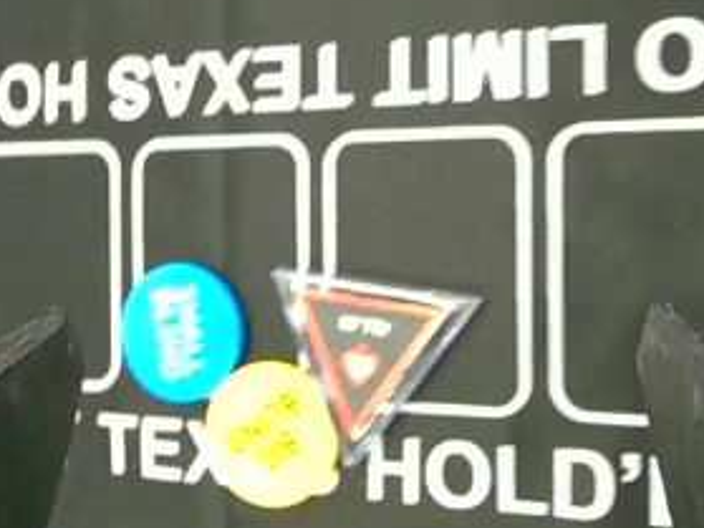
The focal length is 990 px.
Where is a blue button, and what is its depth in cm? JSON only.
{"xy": [180, 314], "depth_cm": 36.0}
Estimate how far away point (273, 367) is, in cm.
34.9
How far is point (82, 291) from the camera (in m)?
0.381
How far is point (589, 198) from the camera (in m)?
0.313
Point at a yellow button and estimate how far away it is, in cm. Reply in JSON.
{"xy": [271, 430], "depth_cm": 34.8}
